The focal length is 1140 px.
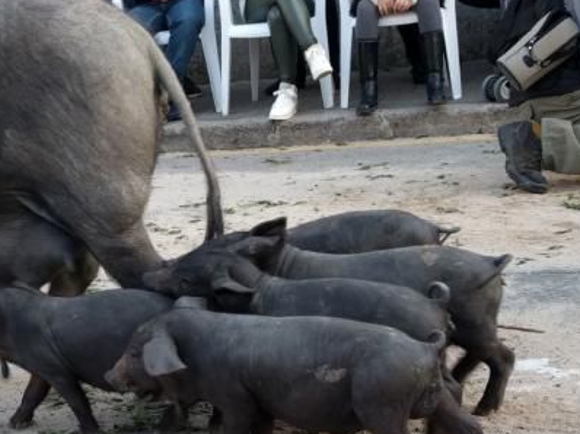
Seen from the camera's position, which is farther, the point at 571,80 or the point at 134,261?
the point at 571,80

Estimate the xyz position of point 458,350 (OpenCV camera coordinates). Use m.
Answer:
(0.67, 0.53, 4.63)

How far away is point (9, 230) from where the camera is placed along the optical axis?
4.11 meters

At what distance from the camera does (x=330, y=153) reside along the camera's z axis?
8.33 metres

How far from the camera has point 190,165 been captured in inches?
335

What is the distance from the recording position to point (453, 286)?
11.9ft

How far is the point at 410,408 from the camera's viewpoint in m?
3.10

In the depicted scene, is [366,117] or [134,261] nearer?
[134,261]

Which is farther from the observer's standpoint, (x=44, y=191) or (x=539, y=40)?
(x=539, y=40)

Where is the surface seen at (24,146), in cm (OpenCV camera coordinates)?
(-90, -24, 384)

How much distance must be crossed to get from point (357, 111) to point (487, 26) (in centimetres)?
216

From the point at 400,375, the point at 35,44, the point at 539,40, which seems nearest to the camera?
the point at 400,375

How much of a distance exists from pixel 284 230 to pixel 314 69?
189 inches

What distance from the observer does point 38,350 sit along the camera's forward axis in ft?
12.4

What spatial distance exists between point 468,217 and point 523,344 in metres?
1.82

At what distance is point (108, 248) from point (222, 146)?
5029 mm

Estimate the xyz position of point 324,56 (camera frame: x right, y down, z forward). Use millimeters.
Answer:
(244, -1193, 8721)

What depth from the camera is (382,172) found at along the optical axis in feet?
24.3

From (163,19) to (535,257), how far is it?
4.79 meters

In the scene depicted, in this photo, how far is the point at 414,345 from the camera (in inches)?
121

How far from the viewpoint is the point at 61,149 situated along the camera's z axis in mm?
3792

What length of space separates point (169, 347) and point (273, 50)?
6.02 m

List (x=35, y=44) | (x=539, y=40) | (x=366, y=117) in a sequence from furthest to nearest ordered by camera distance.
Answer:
(x=366, y=117), (x=539, y=40), (x=35, y=44)
